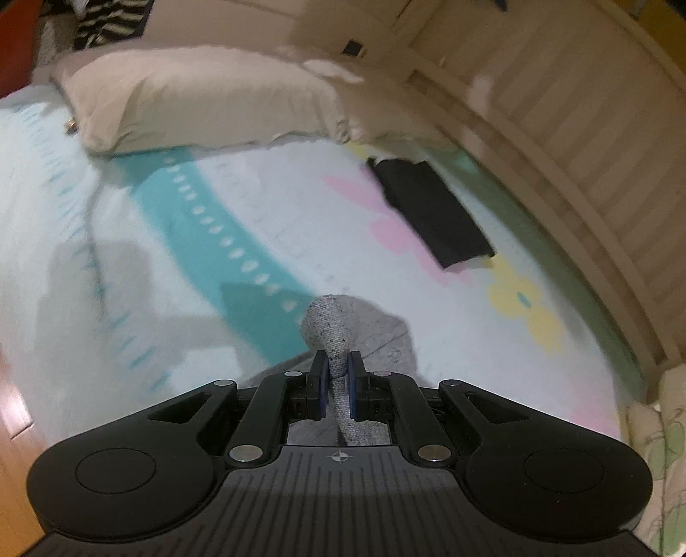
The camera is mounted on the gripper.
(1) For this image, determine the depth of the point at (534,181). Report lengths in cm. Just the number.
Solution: 105.8
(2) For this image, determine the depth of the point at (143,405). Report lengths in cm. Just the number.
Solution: 17.2
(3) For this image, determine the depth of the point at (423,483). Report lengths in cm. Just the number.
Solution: 5.1
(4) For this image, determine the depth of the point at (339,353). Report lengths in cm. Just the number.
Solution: 14.7
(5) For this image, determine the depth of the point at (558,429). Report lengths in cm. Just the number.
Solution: 6.0
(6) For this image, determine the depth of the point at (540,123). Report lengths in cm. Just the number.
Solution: 95.5
